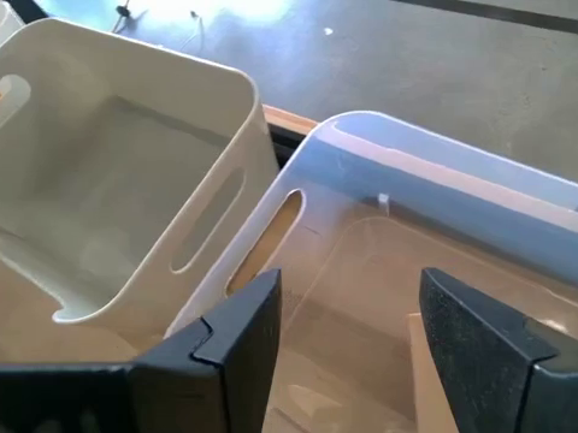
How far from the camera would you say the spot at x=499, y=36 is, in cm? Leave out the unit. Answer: 138.1
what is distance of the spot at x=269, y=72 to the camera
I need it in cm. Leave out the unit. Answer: 156.2
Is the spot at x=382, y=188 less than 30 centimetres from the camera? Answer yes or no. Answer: yes
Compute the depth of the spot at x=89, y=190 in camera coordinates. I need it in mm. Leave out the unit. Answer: 304
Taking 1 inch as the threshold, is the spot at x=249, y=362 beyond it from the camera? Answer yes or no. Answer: yes
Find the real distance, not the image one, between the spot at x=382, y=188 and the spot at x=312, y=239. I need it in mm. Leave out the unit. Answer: 54
